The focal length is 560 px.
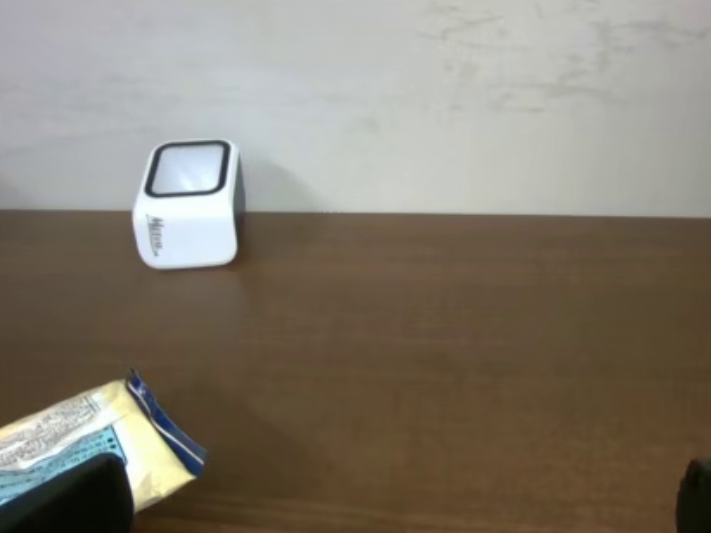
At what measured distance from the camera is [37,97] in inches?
24.93

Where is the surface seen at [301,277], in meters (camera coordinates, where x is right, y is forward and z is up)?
(-0.047, 0.514, -0.010)

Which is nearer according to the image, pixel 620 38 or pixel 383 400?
pixel 383 400

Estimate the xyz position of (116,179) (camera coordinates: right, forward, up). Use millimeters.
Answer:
(-271, 666, 99)

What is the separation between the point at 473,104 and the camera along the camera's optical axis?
0.561 metres

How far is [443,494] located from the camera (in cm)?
29.2

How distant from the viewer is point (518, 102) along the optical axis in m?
0.552

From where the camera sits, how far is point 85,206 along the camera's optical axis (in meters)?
0.691

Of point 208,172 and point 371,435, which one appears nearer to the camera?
point 371,435

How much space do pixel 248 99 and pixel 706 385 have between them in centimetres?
49.0

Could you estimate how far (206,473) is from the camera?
1.047ft

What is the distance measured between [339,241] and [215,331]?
0.583ft

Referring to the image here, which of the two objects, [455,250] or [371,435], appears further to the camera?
[455,250]

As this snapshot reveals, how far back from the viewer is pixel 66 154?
26.04 inches

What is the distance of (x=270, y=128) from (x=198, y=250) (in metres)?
0.161

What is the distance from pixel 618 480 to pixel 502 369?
0.108 metres

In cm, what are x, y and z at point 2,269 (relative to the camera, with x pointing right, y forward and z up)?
(-33.7, 56.5, -0.3)

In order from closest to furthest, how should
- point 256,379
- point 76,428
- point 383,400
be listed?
point 76,428 < point 383,400 < point 256,379

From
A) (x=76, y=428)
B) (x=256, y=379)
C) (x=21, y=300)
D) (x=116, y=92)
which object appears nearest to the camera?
(x=76, y=428)

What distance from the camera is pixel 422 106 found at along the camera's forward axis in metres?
0.570

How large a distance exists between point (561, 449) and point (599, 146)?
0.362m

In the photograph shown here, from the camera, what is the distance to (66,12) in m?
0.584

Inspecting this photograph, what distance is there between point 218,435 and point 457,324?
19.2 centimetres
